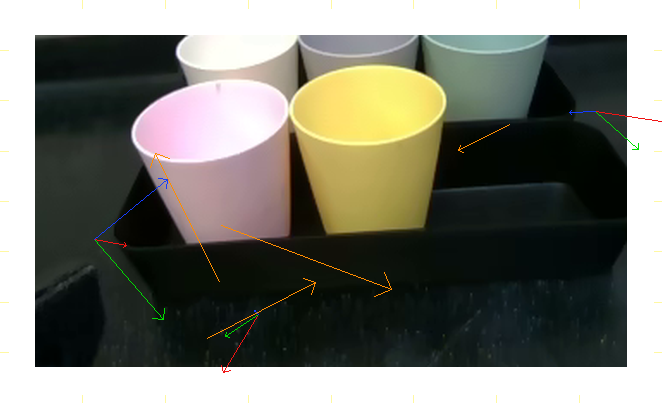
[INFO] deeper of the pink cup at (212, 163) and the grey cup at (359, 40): grey cup
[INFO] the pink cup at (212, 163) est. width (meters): 0.07
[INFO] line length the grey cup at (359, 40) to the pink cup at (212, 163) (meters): 0.17
